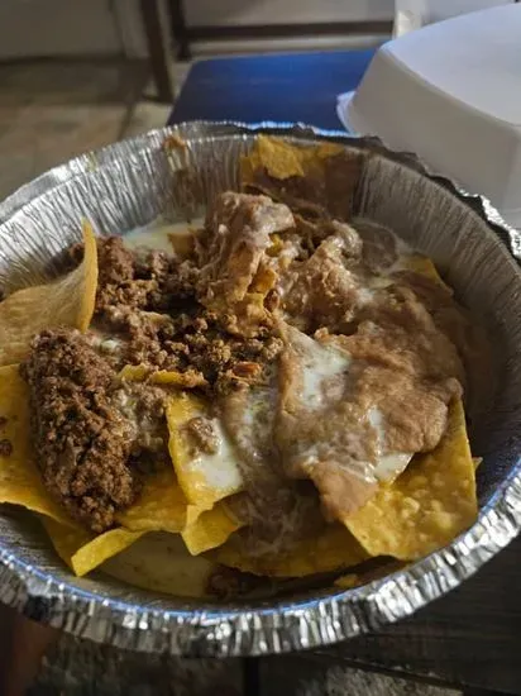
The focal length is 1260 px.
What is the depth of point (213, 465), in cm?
45.6
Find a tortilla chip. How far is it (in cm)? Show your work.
Pixel: (422, 500)
Opposite edges: (374, 554), (469, 447)
Size in pixels = sqrt((469 - 374)**2 + (554 - 447)**2) = 143 px
Physical size ~ 5.0 cm
Depth = focal length * physical size / size in pixels = 1260 * 5.0 / 143 = 44.1 cm
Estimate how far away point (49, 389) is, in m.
0.472
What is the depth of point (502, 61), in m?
0.585
